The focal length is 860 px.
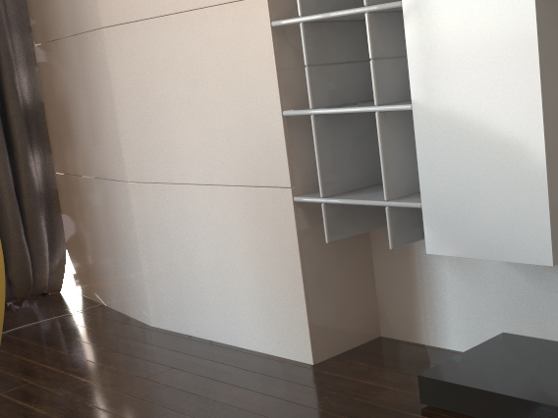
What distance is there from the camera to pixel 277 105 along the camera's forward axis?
3.23 meters

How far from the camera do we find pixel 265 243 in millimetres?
3444

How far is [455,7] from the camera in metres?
2.51

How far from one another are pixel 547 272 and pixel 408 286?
680mm

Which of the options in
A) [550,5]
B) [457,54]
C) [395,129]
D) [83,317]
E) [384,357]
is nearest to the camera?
[550,5]

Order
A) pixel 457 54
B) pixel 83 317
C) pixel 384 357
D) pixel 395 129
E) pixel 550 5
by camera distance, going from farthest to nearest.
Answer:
pixel 83 317 > pixel 384 357 > pixel 395 129 > pixel 457 54 > pixel 550 5

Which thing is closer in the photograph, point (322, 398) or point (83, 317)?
point (322, 398)

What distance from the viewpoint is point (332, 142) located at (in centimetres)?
315

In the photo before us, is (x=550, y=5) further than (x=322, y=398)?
No

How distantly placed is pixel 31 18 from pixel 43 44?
190 mm

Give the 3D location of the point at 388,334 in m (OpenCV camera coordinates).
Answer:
(0.45, 0.52, 3.56)

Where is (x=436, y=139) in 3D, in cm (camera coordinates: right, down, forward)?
(49, -22, 267)

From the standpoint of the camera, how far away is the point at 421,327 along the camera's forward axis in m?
3.40

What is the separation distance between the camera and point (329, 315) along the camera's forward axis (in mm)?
3407

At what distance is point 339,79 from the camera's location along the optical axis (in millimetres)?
3157

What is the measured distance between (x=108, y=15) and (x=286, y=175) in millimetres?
1276

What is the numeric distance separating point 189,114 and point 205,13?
0.44 m

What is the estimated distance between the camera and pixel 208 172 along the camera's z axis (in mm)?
3642

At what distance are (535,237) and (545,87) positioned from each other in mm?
436

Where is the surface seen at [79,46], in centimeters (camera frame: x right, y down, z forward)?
(-94, -77, 435)

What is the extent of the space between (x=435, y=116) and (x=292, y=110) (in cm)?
69

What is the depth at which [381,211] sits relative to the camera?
3.32 meters

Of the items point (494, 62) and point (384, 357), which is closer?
point (494, 62)
